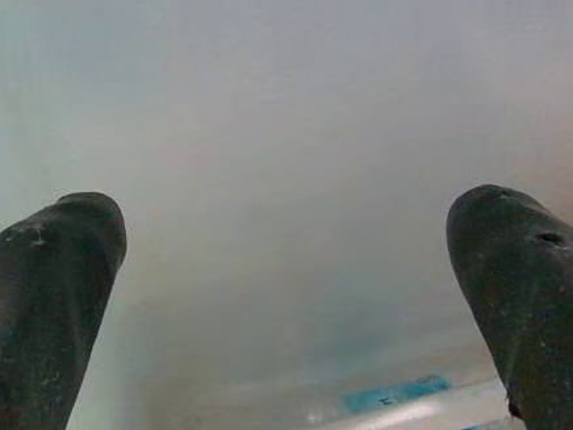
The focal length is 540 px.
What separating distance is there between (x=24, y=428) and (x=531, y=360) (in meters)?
0.066

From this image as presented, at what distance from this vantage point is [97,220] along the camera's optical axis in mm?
87

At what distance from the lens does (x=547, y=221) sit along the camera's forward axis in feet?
0.266

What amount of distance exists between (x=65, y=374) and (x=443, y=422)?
17.9cm

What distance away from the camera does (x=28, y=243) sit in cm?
7.1

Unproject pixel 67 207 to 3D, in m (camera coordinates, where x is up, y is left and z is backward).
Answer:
(0.001, 0.036, -0.085)

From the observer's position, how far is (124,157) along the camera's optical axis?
0.632ft

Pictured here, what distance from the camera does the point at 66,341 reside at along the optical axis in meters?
0.072

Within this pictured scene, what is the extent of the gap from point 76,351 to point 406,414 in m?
0.166

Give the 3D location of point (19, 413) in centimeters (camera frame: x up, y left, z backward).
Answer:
(-2.3, 3.1, -6.1)

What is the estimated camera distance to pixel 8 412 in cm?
5.9

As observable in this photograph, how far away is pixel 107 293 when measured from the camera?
9.1 centimetres

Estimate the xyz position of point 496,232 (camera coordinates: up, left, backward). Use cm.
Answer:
(-0.3, -3.3, -8.7)

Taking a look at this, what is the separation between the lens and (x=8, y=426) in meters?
0.060

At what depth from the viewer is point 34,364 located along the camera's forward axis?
0.063 metres

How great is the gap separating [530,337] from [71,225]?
2.66 inches
